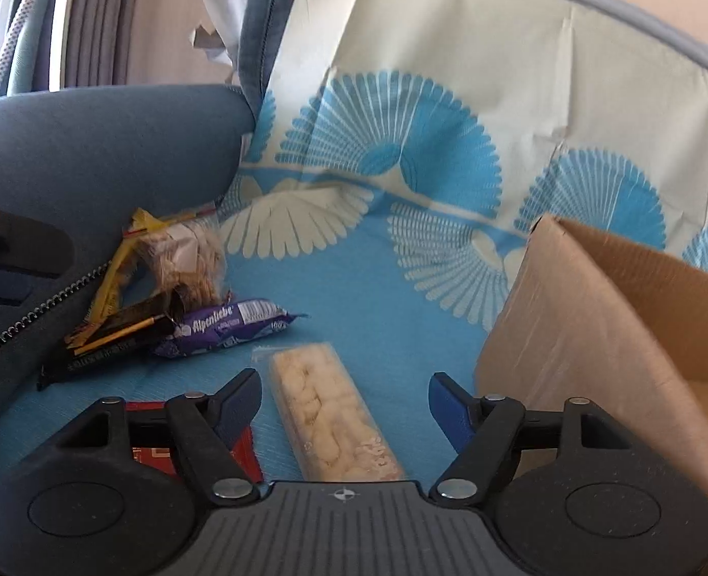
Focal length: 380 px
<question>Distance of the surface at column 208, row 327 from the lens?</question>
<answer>About 0.238 m.</answer>
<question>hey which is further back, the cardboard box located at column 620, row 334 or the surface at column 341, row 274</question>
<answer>The surface at column 341, row 274.</answer>
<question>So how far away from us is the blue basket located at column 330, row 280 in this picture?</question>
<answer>This photo doesn't show any blue basket.</answer>
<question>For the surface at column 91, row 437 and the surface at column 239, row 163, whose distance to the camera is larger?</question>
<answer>The surface at column 239, row 163.</answer>
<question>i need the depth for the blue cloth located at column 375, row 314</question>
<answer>About 0.319 m.</answer>
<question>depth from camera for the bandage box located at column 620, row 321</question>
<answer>I don't see any bandage box in this image.</answer>
